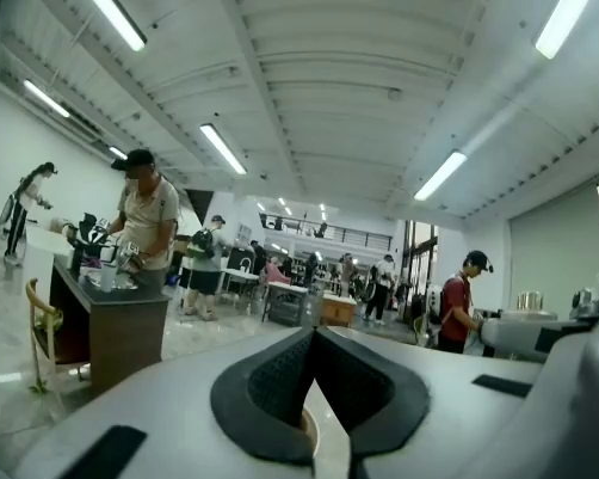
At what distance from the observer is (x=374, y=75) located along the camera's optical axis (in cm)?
114.8

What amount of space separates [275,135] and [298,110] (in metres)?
0.435

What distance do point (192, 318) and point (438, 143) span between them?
156.43 inches

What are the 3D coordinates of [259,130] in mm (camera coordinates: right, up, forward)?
(-574, 1513, 2272)

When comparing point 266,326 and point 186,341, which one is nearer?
point 186,341

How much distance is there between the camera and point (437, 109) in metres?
1.211

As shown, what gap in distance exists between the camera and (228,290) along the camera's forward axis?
3573 millimetres

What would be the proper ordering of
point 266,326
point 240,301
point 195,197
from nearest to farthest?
point 266,326, point 240,301, point 195,197

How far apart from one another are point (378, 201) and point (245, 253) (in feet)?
9.950

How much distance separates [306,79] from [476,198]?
3280 mm

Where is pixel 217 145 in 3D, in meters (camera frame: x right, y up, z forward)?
(-1.156, 1.311, 2.251)

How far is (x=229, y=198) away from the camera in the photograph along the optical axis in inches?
163.94

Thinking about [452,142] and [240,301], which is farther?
[240,301]

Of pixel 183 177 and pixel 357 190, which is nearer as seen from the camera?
pixel 357 190

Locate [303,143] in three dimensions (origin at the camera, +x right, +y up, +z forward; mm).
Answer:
(47, 1351, 2365)

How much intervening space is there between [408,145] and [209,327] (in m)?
3.510

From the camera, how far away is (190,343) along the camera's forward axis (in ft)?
5.516

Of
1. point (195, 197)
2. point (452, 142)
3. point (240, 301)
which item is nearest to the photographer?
point (452, 142)

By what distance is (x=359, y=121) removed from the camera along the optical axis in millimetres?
1716

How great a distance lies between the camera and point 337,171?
283.9 cm

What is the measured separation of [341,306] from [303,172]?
2467 mm

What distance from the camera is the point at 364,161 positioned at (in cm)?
238.9

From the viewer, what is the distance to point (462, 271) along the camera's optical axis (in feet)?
4.197
